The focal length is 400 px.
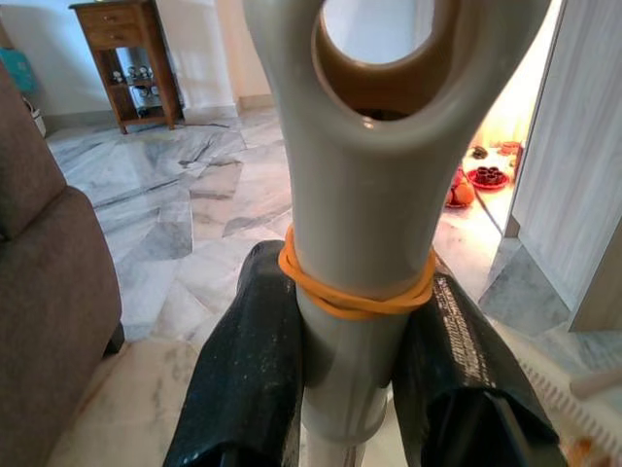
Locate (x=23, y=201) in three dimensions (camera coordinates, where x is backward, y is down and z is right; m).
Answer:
(-0.794, -0.062, -0.581)

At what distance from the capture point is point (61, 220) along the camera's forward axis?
2.721 ft

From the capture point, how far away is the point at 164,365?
3.261 feet

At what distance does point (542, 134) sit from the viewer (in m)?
1.022

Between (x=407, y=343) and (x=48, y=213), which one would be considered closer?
(x=407, y=343)

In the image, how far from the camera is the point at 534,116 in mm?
1063

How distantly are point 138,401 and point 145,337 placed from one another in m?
0.198

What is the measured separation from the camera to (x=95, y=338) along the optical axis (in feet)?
2.903

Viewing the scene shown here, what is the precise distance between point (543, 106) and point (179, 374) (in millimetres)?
1136

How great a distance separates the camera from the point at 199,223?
4.984ft

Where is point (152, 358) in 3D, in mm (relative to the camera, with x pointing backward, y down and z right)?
(-1015, 322, -413)

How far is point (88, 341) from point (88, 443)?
0.715 ft

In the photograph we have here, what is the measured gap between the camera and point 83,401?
0.932 metres

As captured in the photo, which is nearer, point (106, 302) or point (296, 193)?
point (296, 193)

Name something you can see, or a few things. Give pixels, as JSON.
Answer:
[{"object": "grey dustpan handle", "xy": [362, 205]}]

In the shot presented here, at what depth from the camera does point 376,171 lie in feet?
0.232

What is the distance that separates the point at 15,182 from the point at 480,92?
95.1 cm

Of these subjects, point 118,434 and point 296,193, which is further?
point 118,434
